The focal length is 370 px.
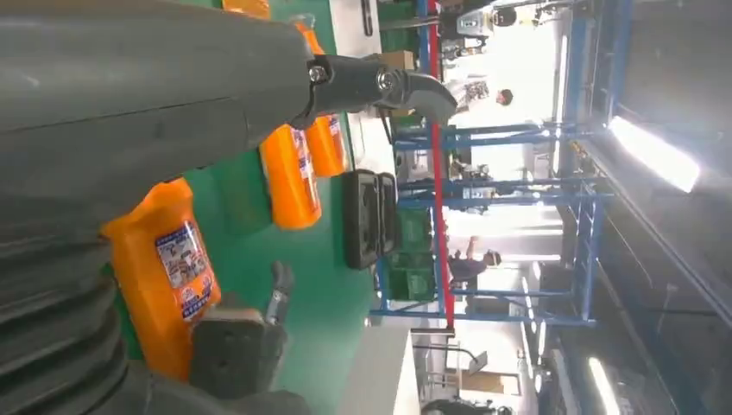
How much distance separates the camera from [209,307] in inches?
13.41

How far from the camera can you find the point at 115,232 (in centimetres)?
28.6

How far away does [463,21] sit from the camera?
2.965 m

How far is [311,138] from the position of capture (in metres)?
0.654

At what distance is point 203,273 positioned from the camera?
346 mm

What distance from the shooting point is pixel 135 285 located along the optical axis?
296 millimetres

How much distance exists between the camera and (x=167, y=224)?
12.20 inches
